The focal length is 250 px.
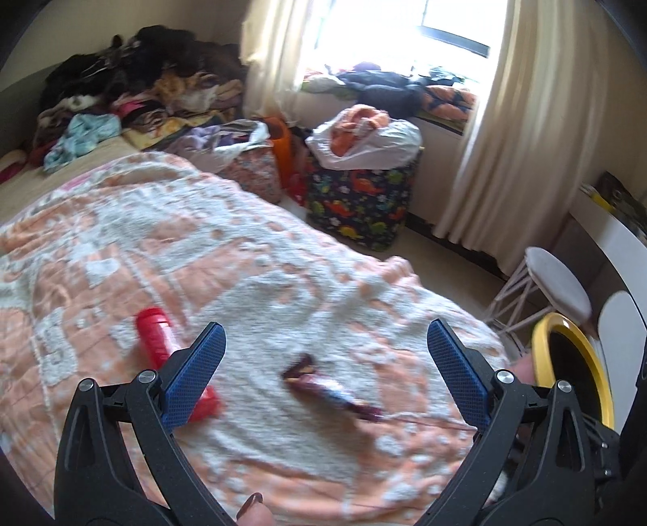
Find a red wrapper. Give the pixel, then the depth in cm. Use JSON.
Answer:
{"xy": [162, 344], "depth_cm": 14.6}

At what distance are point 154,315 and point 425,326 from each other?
25.9 centimetres

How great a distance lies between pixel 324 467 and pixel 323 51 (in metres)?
2.210

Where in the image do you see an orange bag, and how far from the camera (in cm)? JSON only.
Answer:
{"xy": [283, 150], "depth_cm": 135.9}

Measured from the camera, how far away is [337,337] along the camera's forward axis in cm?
22.1

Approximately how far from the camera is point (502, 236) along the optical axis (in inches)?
42.44

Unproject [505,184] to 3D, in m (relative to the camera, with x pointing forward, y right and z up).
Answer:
(0.925, 0.879, 0.352)

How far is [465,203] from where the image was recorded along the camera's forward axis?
1.063 m

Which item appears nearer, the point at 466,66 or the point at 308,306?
the point at 308,306

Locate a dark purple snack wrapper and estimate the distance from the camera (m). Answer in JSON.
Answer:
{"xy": [324, 384], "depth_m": 0.167}

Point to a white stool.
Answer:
(554, 287)

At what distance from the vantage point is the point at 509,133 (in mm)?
783

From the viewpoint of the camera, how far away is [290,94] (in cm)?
131.6

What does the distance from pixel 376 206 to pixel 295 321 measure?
2.965ft

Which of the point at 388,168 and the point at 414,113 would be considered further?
the point at 414,113

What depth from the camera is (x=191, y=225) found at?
0.289 meters

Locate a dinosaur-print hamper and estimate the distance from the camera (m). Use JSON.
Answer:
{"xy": [360, 194], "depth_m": 1.024}

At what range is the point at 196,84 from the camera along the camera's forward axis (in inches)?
41.33

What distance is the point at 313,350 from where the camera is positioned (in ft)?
0.660

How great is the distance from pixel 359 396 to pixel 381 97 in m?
1.365

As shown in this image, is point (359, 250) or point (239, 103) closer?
point (359, 250)

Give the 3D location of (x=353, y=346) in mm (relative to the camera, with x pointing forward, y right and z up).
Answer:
(214, 27, -81)
